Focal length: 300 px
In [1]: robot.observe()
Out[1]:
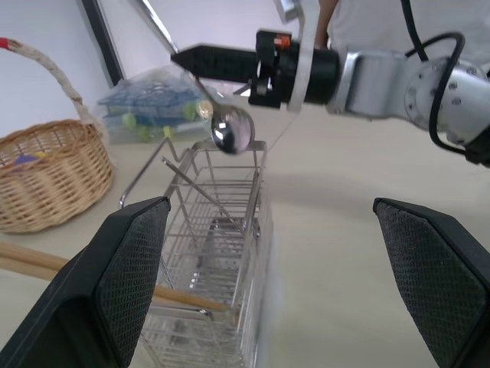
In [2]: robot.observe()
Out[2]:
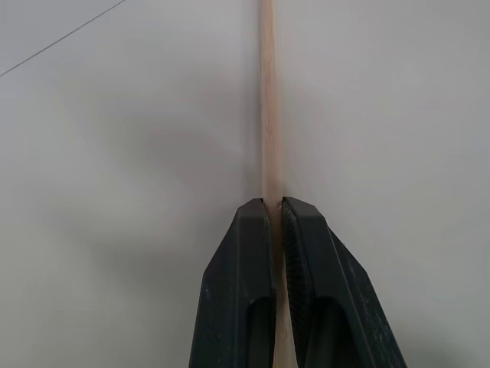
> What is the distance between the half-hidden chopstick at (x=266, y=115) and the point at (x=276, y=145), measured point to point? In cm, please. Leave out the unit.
1.2
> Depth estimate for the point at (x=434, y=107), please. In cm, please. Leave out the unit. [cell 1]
23.5
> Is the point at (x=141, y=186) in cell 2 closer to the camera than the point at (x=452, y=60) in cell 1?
Yes.
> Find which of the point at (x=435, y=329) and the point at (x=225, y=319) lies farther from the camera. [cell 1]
point at (x=225, y=319)
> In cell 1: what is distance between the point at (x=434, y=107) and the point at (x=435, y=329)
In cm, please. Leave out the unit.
21.6
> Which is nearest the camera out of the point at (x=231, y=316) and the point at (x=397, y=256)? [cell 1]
point at (x=397, y=256)
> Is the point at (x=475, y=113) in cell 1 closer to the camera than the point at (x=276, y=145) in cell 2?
No.
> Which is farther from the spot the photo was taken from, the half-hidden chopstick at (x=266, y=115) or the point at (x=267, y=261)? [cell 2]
half-hidden chopstick at (x=266, y=115)
